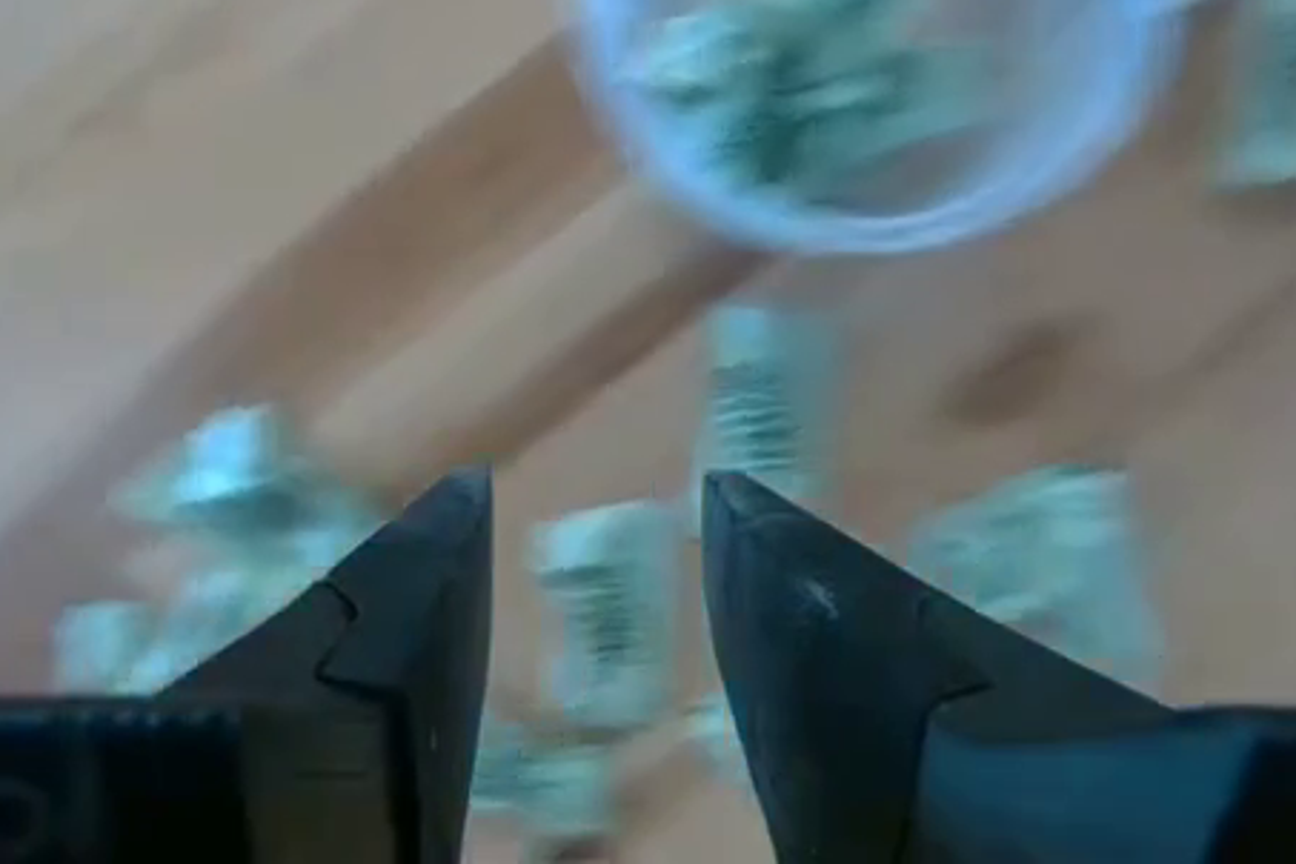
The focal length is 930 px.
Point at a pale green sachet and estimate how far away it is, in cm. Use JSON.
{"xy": [605, 550], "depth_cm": 25.0}
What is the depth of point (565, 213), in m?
0.26
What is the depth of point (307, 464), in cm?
26.0
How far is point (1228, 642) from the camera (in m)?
0.24
